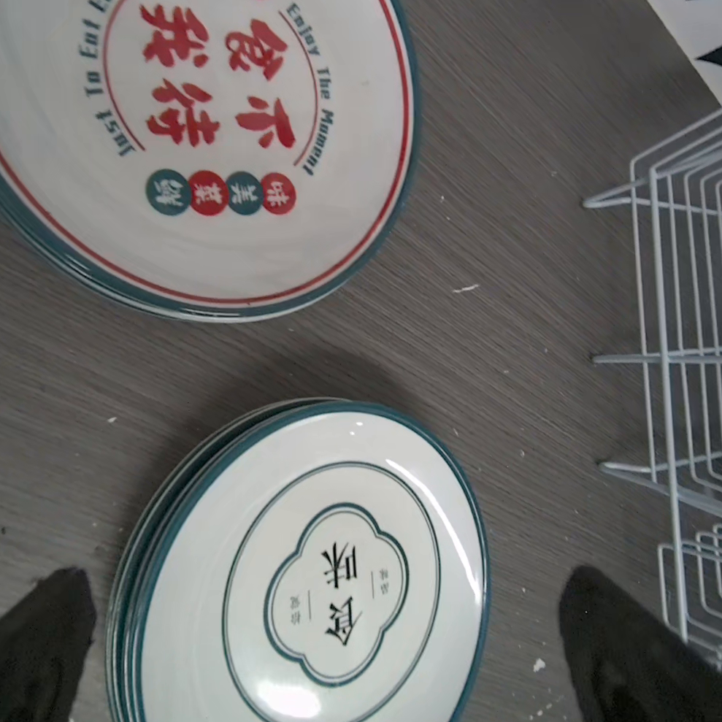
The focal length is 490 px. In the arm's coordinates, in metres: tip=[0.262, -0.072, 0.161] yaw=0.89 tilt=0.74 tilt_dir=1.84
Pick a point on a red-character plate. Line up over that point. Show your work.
Red-character plate: at (179, 98)
Going straight down, the gripper lands at: (180, 487)
Gap right in the image ≈ -0.006 m
Gap up in the image ≈ 0.149 m
Image right, in the arm's axes = (cos(yaw), sin(yaw)) = (cos(0.89), sin(0.89)) = (0.629, 0.777)
Image up, in the arm's axes = (-sin(yaw), cos(yaw)) = (-0.777, 0.629)
Move = gap right × image right + gap up × image up = -0.006 × (0.629, 0.777) + 0.149 × (-0.777, 0.629) = (-0.120, 0.089) m
Target = tip + move = (0.262, -0.072) + (-0.120, 0.089) = (0.142, 0.017) m
Length of the move = √((-0.120)² + 0.089²) = 0.149 m
Lined up already (within 0.02 m)? 0.149 ≥ 0.02, so no
